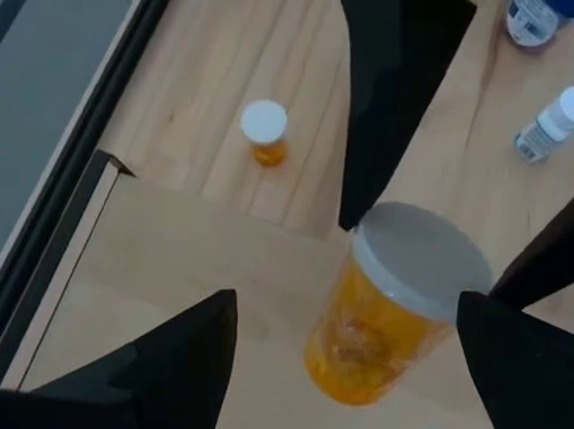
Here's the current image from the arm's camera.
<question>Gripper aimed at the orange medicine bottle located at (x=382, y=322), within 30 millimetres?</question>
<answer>Yes.</answer>
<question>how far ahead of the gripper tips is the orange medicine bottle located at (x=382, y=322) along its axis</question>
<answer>Still 1.7 centimetres.</answer>
